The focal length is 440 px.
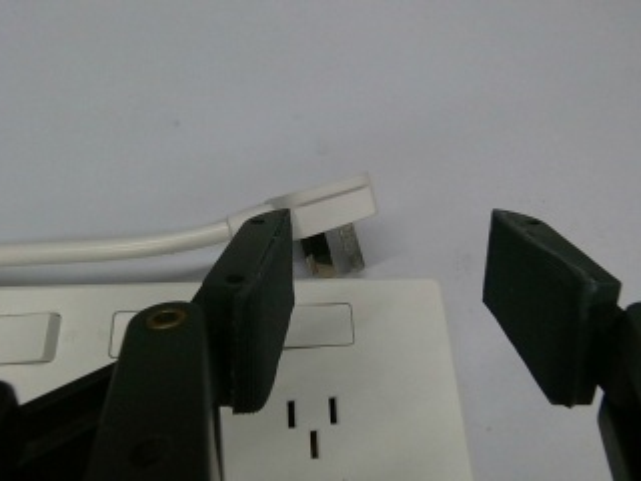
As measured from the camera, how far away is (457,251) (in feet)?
0.604

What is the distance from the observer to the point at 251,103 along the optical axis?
0.665ft

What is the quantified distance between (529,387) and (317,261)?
98mm

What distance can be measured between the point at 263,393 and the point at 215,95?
15.7 centimetres

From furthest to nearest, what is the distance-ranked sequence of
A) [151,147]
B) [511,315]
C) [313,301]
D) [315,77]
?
[315,77] → [151,147] → [313,301] → [511,315]

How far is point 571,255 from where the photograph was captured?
7.9 centimetres

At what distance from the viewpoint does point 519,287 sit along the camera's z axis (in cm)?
9.0

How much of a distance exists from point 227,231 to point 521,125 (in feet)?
0.524

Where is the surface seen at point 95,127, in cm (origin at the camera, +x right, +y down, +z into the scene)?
(-9.3, -4.7, 18.9)

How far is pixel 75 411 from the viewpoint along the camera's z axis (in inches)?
2.79

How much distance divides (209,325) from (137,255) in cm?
8.5

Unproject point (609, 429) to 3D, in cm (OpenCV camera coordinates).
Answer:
(4.8, 3.1, 6.7)

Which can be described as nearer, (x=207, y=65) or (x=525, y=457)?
(x=525, y=457)

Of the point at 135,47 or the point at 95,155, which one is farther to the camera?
the point at 135,47

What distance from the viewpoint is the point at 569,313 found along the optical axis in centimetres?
7.4

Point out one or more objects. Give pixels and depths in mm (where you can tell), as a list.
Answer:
- power strip [377,381]: 137 mm
- smooth cable [77,245]

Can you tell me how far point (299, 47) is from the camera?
219 millimetres

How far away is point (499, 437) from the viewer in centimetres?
15.7
